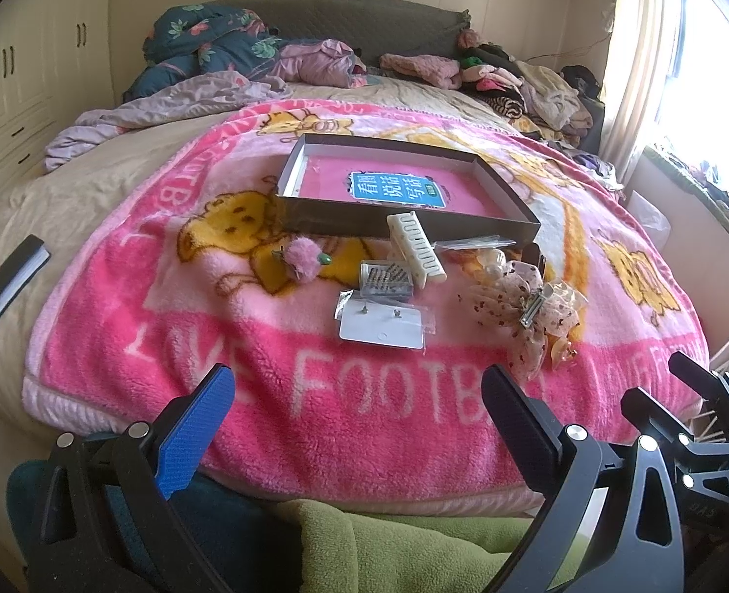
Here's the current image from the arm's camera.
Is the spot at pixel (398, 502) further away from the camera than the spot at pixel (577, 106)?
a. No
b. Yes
a
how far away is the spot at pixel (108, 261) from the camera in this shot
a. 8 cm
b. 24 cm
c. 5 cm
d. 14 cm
b
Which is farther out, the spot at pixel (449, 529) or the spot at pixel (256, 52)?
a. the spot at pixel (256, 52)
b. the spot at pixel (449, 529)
a
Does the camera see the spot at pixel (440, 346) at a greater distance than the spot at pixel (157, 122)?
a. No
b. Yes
a
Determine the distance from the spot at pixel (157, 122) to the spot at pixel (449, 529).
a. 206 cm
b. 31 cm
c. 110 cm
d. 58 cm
c
